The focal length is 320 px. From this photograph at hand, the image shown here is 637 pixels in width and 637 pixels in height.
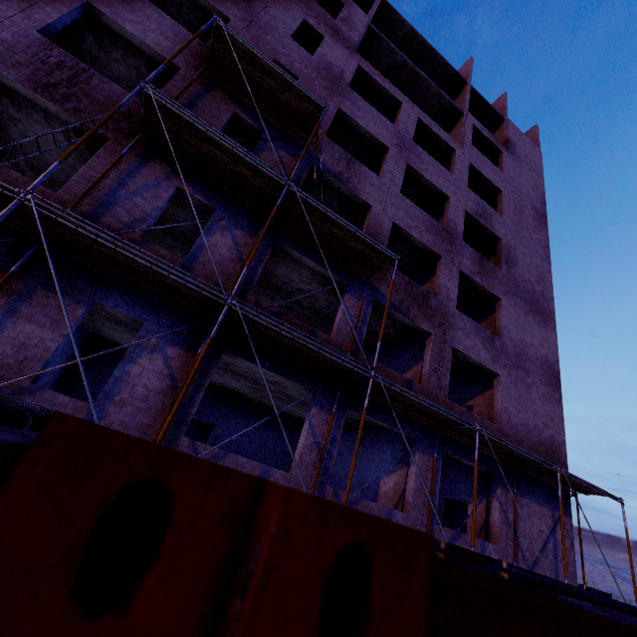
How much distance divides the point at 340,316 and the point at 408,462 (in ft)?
18.3

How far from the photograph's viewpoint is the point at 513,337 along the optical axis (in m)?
14.9

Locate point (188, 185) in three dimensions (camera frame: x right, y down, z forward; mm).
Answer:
(-3775, -3862, 9258)

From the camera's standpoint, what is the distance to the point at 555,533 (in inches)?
482

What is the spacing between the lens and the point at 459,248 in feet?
49.4

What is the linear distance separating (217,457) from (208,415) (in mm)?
8192

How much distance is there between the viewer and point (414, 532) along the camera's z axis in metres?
0.25

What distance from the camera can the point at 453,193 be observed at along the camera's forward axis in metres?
16.3

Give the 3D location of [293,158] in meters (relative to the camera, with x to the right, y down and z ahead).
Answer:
(-0.93, -5.83, 11.62)

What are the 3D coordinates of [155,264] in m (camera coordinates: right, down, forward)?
(-3.36, -1.12, 6.57)

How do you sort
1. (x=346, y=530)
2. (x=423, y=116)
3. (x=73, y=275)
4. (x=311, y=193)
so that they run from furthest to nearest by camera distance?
(x=423, y=116)
(x=311, y=193)
(x=73, y=275)
(x=346, y=530)

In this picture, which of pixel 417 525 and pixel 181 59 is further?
pixel 181 59

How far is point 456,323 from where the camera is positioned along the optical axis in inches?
521

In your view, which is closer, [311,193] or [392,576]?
[392,576]

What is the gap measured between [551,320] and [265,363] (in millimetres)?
16495

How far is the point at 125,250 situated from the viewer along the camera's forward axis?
6.43m

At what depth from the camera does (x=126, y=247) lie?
6254mm

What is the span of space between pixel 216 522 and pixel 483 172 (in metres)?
22.7

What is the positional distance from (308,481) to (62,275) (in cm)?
762

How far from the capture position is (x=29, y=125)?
965 centimetres

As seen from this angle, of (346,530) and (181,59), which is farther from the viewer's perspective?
(181,59)

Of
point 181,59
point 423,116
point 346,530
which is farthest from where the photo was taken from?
point 423,116

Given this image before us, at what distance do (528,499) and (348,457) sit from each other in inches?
272
